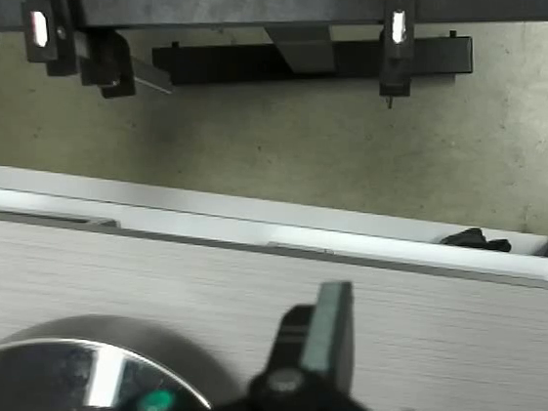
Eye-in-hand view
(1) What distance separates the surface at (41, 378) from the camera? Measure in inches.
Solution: 19.0
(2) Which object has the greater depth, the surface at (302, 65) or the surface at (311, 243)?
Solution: surface at (302, 65)
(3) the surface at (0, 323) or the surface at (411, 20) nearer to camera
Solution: surface at (411, 20)
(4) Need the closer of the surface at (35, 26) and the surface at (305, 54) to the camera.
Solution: surface at (35, 26)
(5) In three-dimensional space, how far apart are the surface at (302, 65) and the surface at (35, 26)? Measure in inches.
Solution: 34.6
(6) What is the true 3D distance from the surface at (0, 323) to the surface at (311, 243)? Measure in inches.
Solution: 13.1
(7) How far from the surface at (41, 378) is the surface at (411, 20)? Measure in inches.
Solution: 12.6
